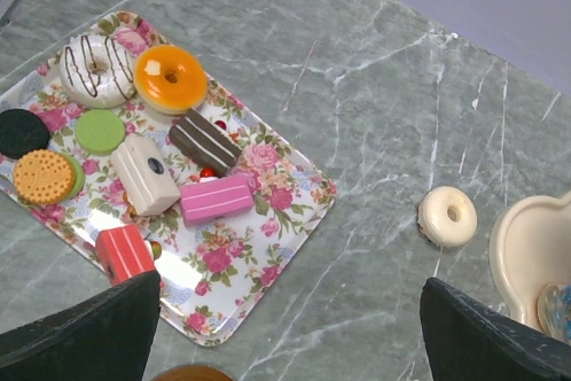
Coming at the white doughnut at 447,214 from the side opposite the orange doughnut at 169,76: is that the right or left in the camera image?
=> right
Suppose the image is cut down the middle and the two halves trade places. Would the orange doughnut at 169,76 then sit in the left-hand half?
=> no
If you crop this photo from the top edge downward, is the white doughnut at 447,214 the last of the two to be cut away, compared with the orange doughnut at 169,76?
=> yes
